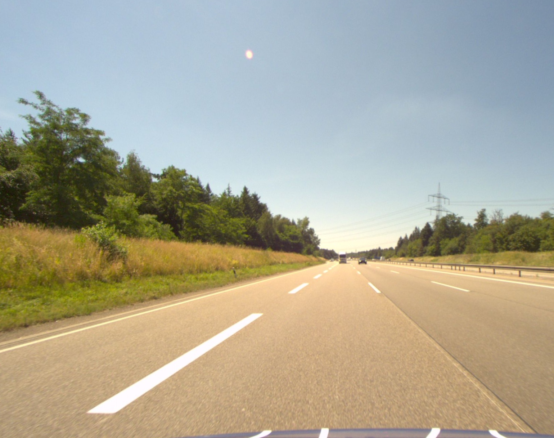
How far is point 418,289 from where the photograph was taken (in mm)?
14880

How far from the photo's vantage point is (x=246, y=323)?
8.85m

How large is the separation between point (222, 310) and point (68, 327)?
403 centimetres

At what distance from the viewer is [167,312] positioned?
36.4 feet

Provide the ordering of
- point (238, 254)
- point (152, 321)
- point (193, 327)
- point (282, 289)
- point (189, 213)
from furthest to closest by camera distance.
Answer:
1. point (189, 213)
2. point (238, 254)
3. point (282, 289)
4. point (152, 321)
5. point (193, 327)

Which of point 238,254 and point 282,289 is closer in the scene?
point 282,289

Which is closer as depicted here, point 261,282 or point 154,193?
point 261,282

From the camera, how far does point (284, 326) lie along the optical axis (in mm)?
7822

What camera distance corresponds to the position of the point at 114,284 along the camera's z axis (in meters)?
14.3

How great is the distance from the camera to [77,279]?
43.7 ft

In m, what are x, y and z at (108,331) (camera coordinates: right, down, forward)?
(-4.08, 2.84, 8.52)

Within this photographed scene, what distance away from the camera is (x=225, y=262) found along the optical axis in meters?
27.6

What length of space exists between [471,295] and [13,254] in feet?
53.4

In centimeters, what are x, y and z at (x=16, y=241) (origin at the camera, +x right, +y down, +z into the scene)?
(-928, 98, 1349)

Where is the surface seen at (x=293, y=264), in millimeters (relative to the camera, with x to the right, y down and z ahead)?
(3144, 7711, 53728)

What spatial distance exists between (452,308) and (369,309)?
102 inches

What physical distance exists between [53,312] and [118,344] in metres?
4.63

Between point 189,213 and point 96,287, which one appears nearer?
point 96,287

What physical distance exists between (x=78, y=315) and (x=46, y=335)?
1.93m

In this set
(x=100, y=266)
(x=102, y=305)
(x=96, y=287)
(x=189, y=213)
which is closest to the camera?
(x=102, y=305)

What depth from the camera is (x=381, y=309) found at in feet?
31.7

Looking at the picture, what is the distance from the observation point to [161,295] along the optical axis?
14718 mm

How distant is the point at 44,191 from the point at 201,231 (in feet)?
133
